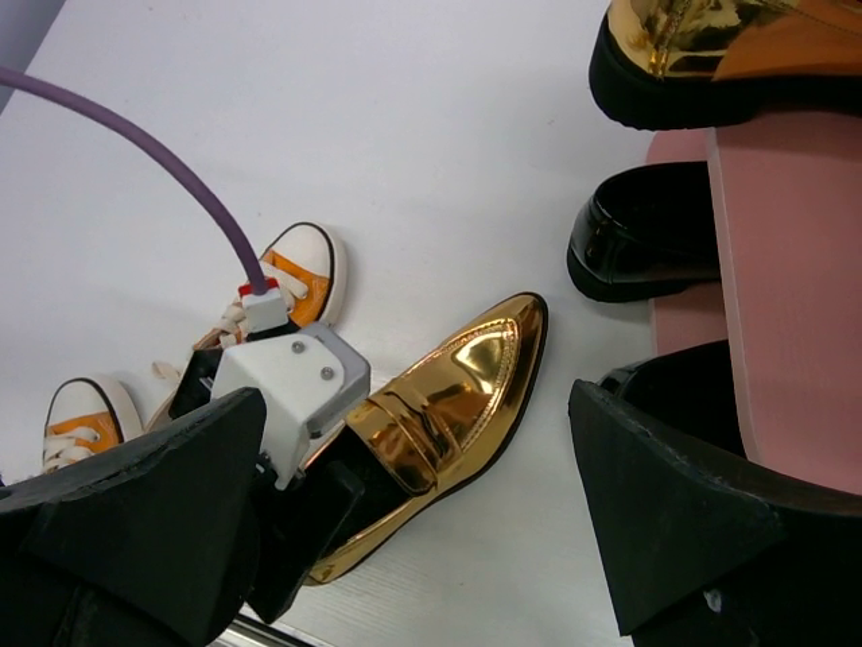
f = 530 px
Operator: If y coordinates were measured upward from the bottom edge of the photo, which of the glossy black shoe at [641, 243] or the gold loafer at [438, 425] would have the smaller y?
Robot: the gold loafer
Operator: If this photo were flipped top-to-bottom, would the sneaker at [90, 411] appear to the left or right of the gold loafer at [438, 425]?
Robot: left
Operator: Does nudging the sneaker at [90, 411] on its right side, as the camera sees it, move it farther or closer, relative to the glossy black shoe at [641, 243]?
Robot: farther
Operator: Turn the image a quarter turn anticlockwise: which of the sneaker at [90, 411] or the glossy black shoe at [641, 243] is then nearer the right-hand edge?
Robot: the sneaker
